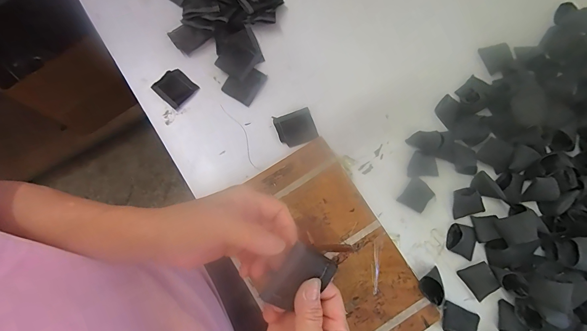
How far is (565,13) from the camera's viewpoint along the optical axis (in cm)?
47.8

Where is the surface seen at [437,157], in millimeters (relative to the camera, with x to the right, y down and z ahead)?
(199, -11, 433)

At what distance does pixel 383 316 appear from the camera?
38.6 centimetres

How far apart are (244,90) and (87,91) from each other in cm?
71.3

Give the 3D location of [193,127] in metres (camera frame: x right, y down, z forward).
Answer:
(-0.145, -0.055, 0.453)

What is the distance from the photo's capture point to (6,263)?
206 millimetres

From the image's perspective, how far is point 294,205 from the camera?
1.362 feet

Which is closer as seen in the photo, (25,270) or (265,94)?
(25,270)

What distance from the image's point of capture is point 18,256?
0.707 ft

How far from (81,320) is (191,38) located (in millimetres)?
386

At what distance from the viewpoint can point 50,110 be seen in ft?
3.09

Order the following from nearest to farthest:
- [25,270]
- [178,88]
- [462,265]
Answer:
[25,270] < [462,265] < [178,88]

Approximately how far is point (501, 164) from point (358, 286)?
0.25m

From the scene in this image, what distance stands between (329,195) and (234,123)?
0.560ft

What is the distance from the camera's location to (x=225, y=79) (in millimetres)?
463

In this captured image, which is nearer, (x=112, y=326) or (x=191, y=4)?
(x=112, y=326)

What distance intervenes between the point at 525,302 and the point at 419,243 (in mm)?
134

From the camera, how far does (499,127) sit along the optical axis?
424 millimetres

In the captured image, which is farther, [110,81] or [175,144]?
[110,81]

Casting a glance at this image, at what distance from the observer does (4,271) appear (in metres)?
0.20

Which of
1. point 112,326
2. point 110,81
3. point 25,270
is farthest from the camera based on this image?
point 110,81

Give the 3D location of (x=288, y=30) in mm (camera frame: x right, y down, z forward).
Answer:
(-8, -207, 480)

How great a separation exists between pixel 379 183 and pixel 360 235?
79 millimetres
